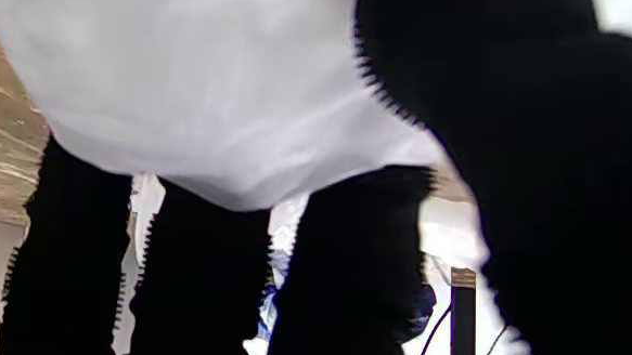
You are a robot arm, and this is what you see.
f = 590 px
How far into the scene is pixel (387, 332), counting from the camera?
[A] 99 mm
[B] 208 mm
Answer: [A]
Are the camera and pixel (320, 15) separated by more than 60 mm?
[A] No
[B] Yes
Answer: [B]
If I'm looking through this camera, how far away is pixel (28, 152)?
[A] 433 mm
[B] 246 mm
Answer: [B]
how far pixel (28, 152) from pixel (360, 201)
[A] 368 mm
[B] 197 mm
Answer: [B]
